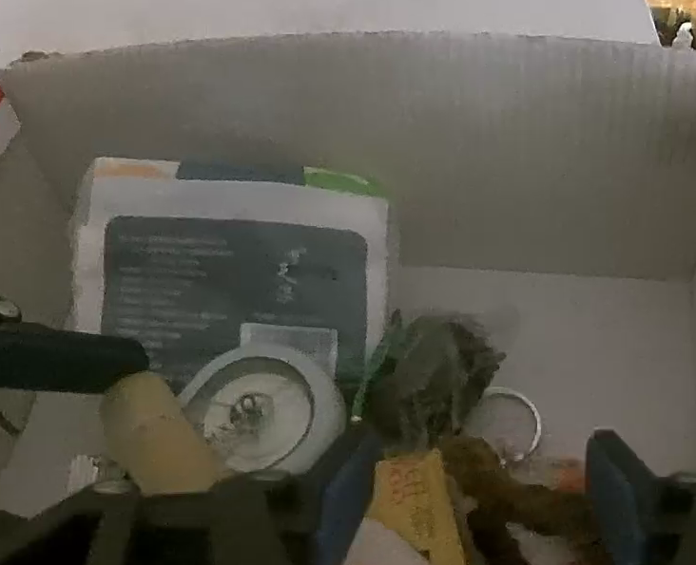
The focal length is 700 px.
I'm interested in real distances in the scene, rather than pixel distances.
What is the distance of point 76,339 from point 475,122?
140mm

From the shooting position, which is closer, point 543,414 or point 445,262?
point 543,414

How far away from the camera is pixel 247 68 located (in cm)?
23.1

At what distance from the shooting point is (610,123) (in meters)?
0.209

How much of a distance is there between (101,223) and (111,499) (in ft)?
0.535

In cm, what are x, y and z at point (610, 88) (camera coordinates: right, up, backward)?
(7.8, 5.9, -19.9)

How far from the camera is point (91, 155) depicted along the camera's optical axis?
10.88 inches

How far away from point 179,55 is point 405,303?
0.127m

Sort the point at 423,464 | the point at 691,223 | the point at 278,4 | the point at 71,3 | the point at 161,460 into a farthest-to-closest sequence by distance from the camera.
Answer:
1. the point at 71,3
2. the point at 278,4
3. the point at 691,223
4. the point at 423,464
5. the point at 161,460

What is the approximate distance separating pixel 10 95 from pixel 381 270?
167mm

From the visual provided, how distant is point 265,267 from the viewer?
0.757ft

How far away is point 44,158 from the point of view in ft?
0.923

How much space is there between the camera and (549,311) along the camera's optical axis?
0.263 meters

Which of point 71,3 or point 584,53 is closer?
point 584,53

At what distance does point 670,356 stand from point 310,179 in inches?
5.69

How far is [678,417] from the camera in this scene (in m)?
0.226

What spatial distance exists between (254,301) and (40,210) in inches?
5.01

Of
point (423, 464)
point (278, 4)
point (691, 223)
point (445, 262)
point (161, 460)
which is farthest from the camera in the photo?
point (278, 4)

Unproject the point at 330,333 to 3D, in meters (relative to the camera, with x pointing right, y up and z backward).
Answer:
(-0.006, -0.016, -0.226)

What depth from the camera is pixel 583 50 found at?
192mm

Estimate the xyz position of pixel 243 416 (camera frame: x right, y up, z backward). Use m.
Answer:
(-0.031, -0.038, -0.203)

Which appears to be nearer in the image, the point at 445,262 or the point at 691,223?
the point at 691,223

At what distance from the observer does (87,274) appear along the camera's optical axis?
9.39 inches
